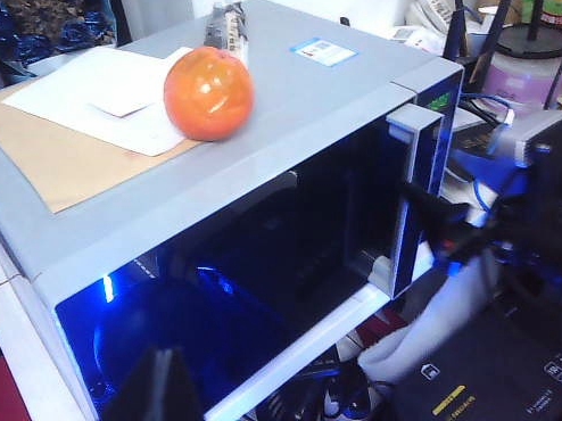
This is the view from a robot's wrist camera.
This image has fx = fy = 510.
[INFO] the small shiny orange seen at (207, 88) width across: 0.076 m
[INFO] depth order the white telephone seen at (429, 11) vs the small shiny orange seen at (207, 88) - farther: the white telephone
